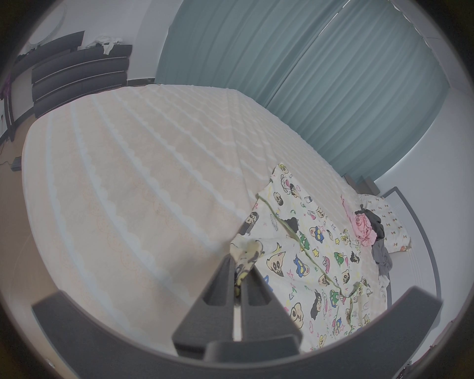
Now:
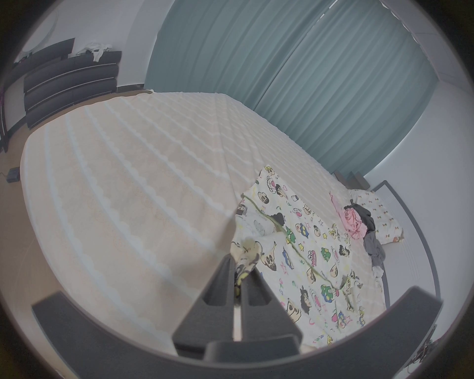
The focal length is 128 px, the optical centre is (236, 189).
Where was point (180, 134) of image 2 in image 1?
[189, 125]
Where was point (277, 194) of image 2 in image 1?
[291, 195]
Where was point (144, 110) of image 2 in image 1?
[153, 100]
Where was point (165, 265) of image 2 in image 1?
[165, 270]
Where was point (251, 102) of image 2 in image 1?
[263, 99]
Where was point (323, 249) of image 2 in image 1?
[336, 254]
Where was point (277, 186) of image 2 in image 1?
[291, 185]
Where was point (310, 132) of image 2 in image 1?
[322, 133]
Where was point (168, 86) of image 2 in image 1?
[179, 81]
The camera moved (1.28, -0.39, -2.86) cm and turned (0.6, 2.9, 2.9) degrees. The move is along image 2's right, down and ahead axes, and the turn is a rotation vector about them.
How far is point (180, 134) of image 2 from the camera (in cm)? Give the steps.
In image 1: (189, 125)
Lens distortion: too large to triangulate
Depth ≈ 35.3 cm
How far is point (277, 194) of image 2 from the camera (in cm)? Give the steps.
In image 1: (291, 195)
Lens distortion: small
Without the rotation = (291, 195) rotated by (-0.6, -2.9, -2.9) degrees = (284, 194)
Disparity in x = 284 − 277 = 7 px, too small to triangulate
Depth ≈ 39.1 cm
